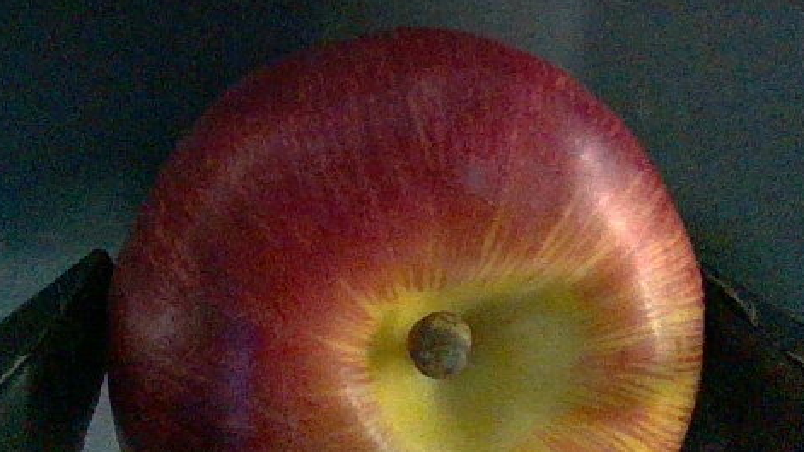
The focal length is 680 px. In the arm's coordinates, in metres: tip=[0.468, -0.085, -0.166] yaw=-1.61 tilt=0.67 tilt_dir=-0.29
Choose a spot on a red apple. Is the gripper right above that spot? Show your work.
Red apple: pixel (407, 299)
Spot straight below the gripper: (391, 279)
Offset right in the image ≈ -0.007 m, after correcting for the viewing angle (in raw pixels, the point is right of the landing spot)
Offset up in the image ≈ 0.001 m
Image right, in the arm's axes = (cos(yaw), sin(yaw)) = (cos(-1.61), sin(-1.61)) = (-0.039, -0.999)
Image up, in the arm's axes = (-sin(yaw), cos(yaw)) = (0.999, -0.039)
Move = offset right × image right + offset up × image up = -0.007 × (-0.039, -0.999) + 0.001 × (0.999, -0.039) = (0.001, 0.007) m
Goal = tip + move = (0.468, -0.085) + (0.001, 0.007) = (0.469, -0.078) m
Length of the move = √(0.001² + 0.007²) = 0.007 m
Lined up (within 0.02 m)? 0.007 < 0.02, so yes
